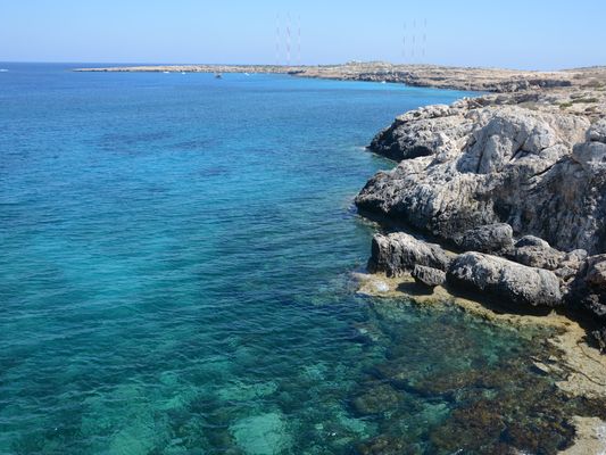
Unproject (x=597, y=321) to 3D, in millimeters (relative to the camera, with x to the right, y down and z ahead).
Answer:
(15406, 4908, 29619)

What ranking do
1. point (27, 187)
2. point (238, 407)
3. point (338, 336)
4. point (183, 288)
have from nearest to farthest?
1. point (238, 407)
2. point (338, 336)
3. point (183, 288)
4. point (27, 187)

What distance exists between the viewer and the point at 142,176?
64.4 metres

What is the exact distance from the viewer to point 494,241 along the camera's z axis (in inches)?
1519

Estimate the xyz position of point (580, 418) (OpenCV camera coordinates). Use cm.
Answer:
(1090, 749, 2227)

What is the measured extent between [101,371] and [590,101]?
75242 millimetres

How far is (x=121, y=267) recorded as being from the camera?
3726cm

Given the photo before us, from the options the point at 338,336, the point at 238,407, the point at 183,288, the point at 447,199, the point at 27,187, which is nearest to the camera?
the point at 238,407

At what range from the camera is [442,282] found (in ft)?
114

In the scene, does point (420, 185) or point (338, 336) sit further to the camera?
point (420, 185)

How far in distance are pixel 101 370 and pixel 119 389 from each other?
191cm

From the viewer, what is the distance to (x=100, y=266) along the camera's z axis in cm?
3726

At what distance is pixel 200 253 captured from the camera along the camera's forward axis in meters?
40.5

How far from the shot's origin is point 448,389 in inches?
955

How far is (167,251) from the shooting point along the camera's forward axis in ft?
133

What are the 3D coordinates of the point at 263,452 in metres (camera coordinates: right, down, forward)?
(-1.44, 8.15, 20.78)

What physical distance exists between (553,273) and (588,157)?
1056 cm

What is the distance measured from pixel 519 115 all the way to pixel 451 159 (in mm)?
7072

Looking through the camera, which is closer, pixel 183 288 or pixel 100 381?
pixel 100 381

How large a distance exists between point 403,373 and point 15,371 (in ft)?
56.0

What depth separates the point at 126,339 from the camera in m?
28.4

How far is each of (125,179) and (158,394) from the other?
42659 millimetres
